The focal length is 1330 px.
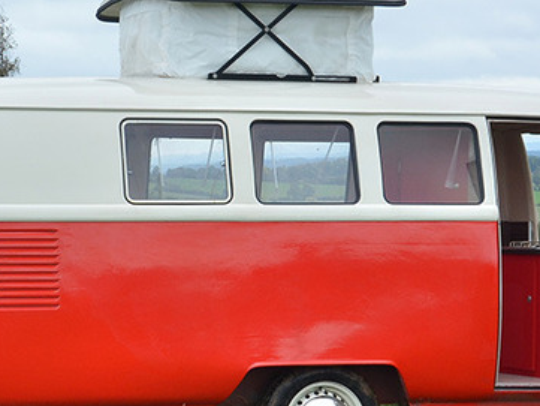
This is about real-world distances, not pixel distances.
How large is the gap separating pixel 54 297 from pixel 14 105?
1220 millimetres

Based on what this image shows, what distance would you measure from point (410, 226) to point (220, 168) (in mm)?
1357

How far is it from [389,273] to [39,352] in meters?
2.40

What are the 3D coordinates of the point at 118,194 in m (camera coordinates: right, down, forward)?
(-0.95, -0.06, 8.35)

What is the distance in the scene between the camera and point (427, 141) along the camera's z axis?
365 inches

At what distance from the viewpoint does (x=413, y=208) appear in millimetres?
9008

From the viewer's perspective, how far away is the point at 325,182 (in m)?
8.92

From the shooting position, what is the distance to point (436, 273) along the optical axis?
355 inches

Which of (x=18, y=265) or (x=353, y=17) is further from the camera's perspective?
(x=353, y=17)

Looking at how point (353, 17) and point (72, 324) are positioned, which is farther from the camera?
point (353, 17)

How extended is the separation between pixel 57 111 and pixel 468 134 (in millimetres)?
2904

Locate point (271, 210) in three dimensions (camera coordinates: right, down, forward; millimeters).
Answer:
(9, 49, 8660)

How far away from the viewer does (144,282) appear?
8338mm

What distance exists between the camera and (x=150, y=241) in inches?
330

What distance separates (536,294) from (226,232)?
8.91 feet

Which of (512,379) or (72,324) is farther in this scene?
(512,379)

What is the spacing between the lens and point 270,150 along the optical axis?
8.85 metres

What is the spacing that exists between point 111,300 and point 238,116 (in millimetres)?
1495

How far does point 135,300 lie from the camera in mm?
8300

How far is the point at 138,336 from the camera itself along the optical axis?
8297 millimetres

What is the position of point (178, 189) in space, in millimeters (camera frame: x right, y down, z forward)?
(-585, -87, 8531)
